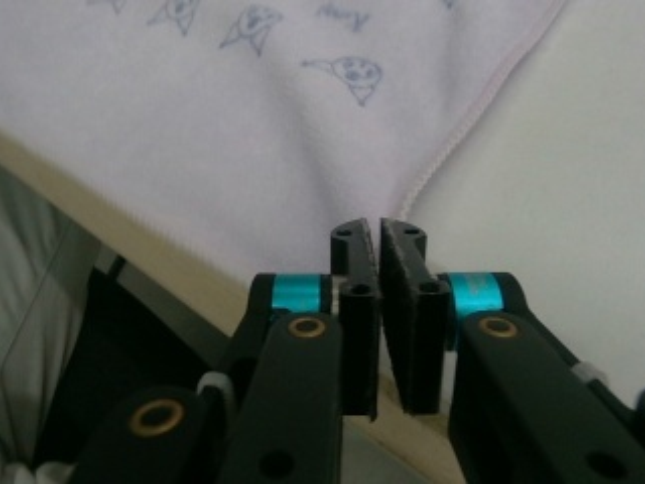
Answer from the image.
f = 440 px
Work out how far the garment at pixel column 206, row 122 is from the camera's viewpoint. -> Approximately 158 millimetres
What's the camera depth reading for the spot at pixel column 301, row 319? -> Approximately 70 millimetres
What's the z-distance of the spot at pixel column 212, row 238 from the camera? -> Approximately 130 millimetres
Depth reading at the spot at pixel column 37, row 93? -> Approximately 182 millimetres
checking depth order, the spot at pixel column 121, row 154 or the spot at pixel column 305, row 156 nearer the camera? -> The spot at pixel column 305, row 156
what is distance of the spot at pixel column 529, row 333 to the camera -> Approximately 65 millimetres
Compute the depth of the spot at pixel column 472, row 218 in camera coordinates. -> Approximately 129 millimetres
